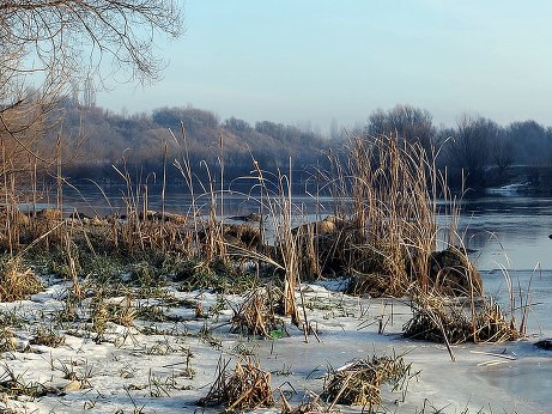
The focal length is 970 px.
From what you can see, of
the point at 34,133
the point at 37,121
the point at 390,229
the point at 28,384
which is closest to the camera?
the point at 28,384

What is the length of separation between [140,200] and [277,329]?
7.54 m

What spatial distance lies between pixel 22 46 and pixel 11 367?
8.94 ft

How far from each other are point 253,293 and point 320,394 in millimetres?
2742

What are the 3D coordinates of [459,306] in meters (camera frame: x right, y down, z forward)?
(1.79, 0.99, 9.40)

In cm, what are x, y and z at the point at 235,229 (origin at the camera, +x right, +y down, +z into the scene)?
(-59, 33, 1505)

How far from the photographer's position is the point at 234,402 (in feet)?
17.7

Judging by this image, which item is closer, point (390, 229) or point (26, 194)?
point (390, 229)

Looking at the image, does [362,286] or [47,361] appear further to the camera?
[362,286]

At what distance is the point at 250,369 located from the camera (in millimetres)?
5572

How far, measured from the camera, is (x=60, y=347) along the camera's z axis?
23.0 feet

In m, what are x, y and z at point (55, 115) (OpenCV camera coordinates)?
(-1.71, -0.73, 8.07)

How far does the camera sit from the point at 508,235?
24742mm

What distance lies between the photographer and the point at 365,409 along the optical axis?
5.45 metres

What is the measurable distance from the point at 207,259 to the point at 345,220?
2216mm

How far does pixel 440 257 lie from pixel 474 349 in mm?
4358

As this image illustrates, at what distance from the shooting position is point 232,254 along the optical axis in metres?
12.7

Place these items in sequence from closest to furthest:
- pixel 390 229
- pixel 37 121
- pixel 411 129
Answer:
pixel 37 121 < pixel 390 229 < pixel 411 129

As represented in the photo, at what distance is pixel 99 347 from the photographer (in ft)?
23.5

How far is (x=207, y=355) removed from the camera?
23.6ft

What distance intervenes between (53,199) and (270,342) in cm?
999

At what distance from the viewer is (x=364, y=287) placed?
37.7 feet

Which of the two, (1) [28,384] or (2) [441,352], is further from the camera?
(2) [441,352]
